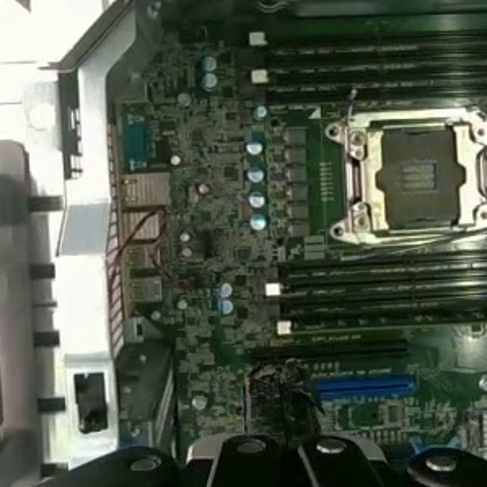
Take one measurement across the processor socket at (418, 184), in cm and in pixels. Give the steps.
Real span ≈ 7.2 cm
Opposite edges: (415, 111), (421, 240)
Span in the image = sqrt((421 - 415)^2 + (240 - 111)^2) = 129 px
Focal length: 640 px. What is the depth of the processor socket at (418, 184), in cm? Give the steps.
Distance from the camera = focal length * real span / span in the image = 640 * 7.2 / 129 = 35.7 cm
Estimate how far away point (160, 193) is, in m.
0.33
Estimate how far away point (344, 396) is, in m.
0.36
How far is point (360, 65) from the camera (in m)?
0.36
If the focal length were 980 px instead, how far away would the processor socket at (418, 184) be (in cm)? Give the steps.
Distance from the camera = focal length * real span / span in the image = 980 * 7.2 / 129 = 54.7 cm
